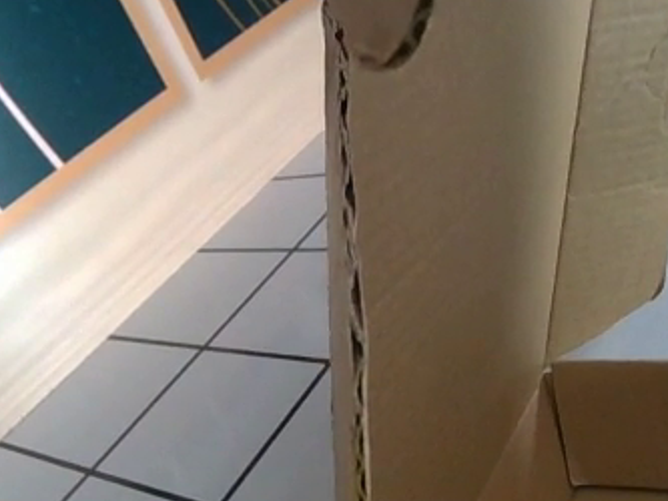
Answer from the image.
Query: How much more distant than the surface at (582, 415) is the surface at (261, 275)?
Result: The gap is 26cm.
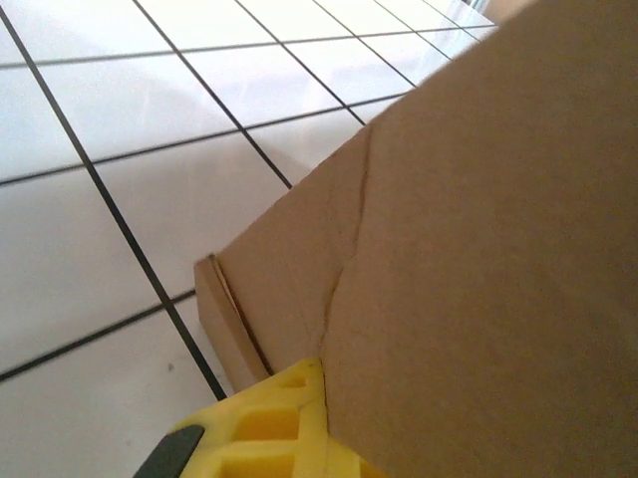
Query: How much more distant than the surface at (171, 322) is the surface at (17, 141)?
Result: The gap is 4cm.
